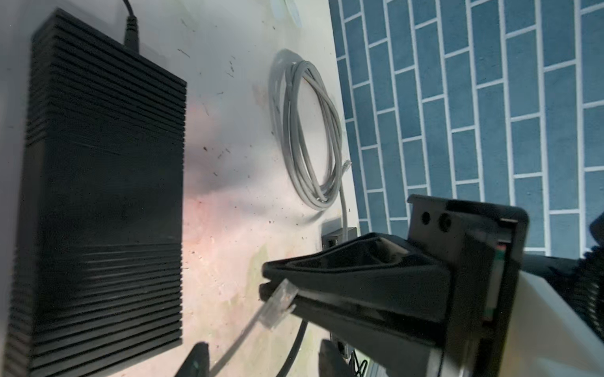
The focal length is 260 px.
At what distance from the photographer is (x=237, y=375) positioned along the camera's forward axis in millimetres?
205

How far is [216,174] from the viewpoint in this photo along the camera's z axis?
20.5 centimetres

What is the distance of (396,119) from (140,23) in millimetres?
520

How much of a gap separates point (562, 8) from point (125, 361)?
2.222 ft

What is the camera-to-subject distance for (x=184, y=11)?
0.629 ft

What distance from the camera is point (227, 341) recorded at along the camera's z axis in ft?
0.65

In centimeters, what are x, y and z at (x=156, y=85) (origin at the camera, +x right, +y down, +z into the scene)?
(-7.9, -5.2, 13.4)

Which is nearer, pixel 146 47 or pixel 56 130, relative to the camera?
pixel 56 130

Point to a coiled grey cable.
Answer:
(306, 133)

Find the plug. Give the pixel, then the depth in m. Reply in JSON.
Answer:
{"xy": [278, 304], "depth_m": 0.114}

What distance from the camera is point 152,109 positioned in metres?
0.13

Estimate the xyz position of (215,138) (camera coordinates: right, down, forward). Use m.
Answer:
(-0.072, -0.037, 0.208)

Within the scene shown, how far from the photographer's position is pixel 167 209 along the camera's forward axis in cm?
13.4

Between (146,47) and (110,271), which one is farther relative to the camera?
(146,47)

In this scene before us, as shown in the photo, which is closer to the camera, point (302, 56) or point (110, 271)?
point (110, 271)

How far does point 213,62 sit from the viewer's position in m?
0.21

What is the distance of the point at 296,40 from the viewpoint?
14.76 inches

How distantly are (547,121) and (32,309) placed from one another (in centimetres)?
66.2

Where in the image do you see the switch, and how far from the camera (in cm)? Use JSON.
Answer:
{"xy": [99, 204], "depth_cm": 10.3}

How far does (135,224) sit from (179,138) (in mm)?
52
